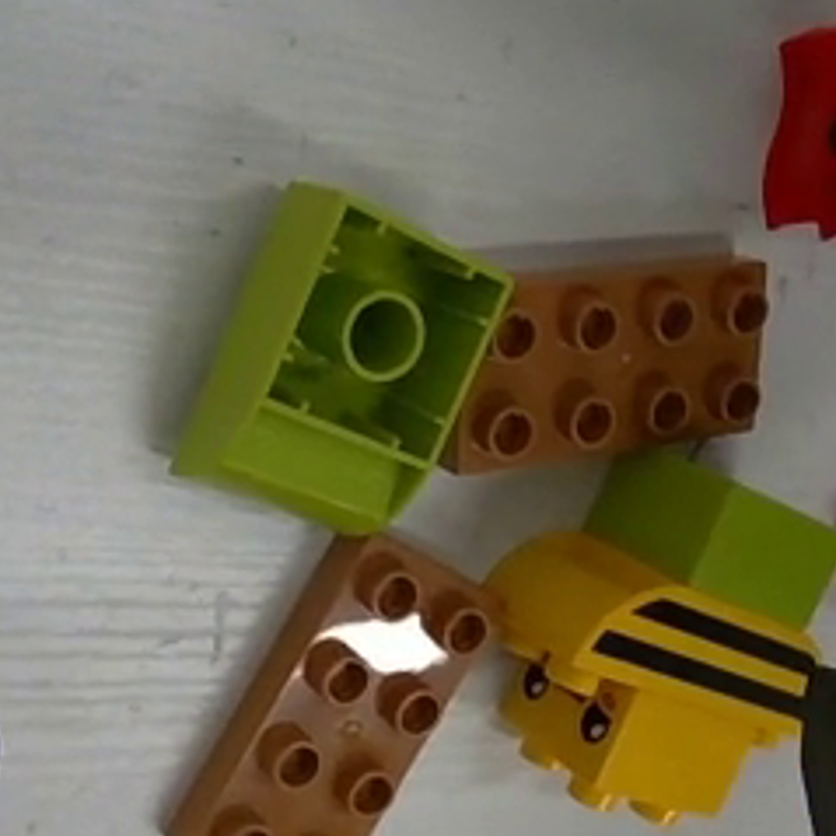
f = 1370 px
If a divider were set up midway between the green brick near (x=711, y=526) and the lime brick near (x=341, y=351), which compartment would the lime brick near (x=341, y=351) end up in, from the camera's view: right or left?
(A) left
(B) right
(A)
A tool is carried from the green brick near (x=711, y=526) straight over to the lime brick near (x=341, y=351). Does it head left or right in the picture?
(A) right
(B) left
(B)
